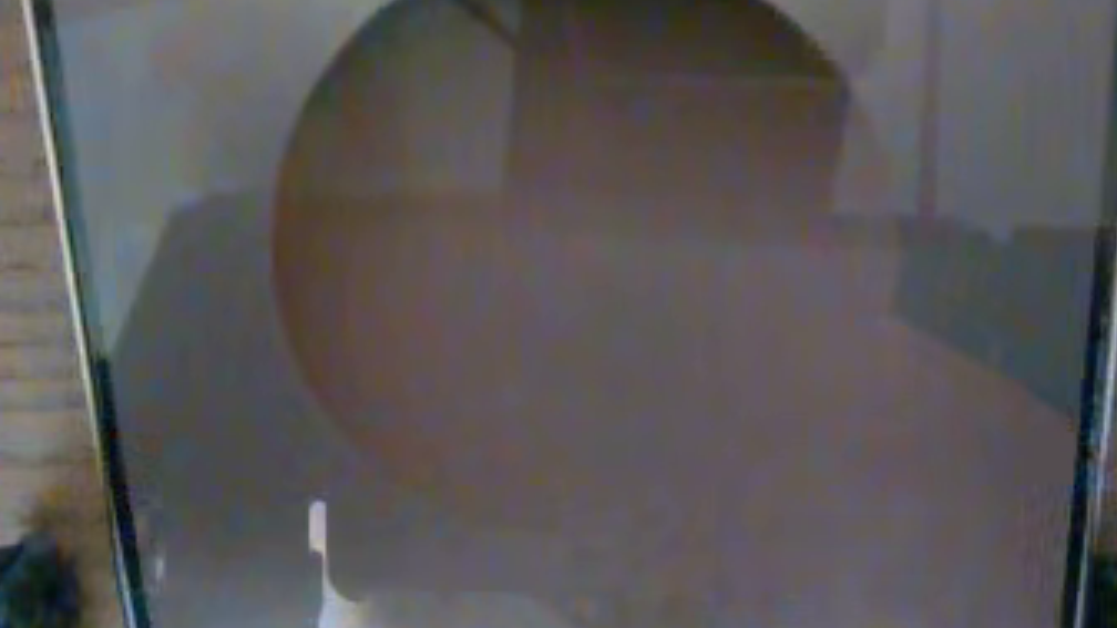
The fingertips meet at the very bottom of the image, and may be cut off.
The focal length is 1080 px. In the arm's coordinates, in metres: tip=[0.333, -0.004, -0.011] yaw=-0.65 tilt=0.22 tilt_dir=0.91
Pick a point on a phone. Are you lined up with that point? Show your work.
Phone: at (596, 304)
Where the gripper would land: (591, 615)
Gap right in the picture: about 0.000 m
Gap up in the picture: about 0.029 m
Picture right, in the arm's axes = (cos(yaw), sin(yaw)) = (cos(-0.65), sin(-0.65)) = (0.796, -0.605)
Picture up, in the arm's axes = (-sin(yaw), cos(yaw)) = (0.605, 0.796)
Move = gap right * picture right + gap up * picture up = 0.000 * (0.796, -0.605) + 0.029 * (0.605, 0.796) = (0.018, 0.023) m
Goal = tip + move = (0.333, -0.004) + (0.018, 0.023) = (0.351, 0.019) m
Length of the move = sqrt(0.018^2 + 0.023^2) = 0.029 m
Lined up (within 0.02 m)? 0.029 >= 0.02, so no
